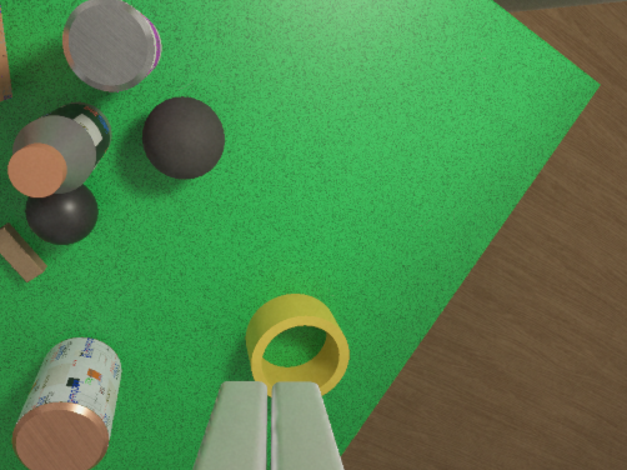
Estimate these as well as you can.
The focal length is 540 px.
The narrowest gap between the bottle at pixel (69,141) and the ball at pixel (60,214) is 1 cm.
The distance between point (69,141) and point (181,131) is 9 cm.
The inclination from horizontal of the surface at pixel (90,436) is 0 deg.
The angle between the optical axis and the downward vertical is 23 deg.
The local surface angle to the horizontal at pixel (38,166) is 0 deg.
